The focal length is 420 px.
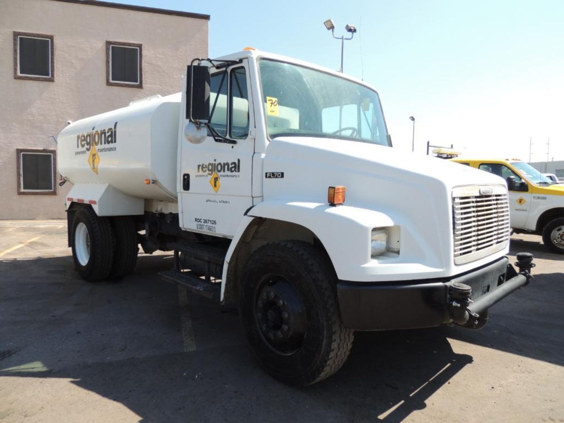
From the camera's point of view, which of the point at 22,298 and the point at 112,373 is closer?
the point at 112,373

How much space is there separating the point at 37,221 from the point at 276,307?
14.0 m

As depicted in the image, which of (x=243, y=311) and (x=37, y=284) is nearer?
(x=243, y=311)

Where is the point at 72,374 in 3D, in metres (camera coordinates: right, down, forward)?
(-1.72, 1.34, 3.47)

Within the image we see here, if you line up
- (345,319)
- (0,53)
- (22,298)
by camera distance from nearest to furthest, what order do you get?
(345,319) → (22,298) → (0,53)

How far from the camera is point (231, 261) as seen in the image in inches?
147

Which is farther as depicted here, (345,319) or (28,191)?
(28,191)

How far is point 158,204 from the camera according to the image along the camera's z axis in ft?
19.1

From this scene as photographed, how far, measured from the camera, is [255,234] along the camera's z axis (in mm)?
3777

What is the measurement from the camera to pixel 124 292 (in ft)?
19.5

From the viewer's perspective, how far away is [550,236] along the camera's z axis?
9.21 m

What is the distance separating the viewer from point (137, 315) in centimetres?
494

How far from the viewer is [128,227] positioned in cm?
637

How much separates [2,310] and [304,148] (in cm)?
426

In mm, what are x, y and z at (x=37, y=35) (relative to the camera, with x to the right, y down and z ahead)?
(-8362, -6008, 14453)

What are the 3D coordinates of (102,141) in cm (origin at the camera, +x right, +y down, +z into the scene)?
(-247, -97, 580)

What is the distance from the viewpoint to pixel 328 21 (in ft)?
25.8

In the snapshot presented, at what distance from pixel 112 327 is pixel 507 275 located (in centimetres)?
397

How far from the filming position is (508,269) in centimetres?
375

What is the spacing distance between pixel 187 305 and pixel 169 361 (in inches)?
64.8

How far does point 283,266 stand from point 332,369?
807mm

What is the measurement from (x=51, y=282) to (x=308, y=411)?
5.07 meters

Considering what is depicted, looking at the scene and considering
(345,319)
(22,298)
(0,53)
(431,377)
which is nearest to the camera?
(345,319)
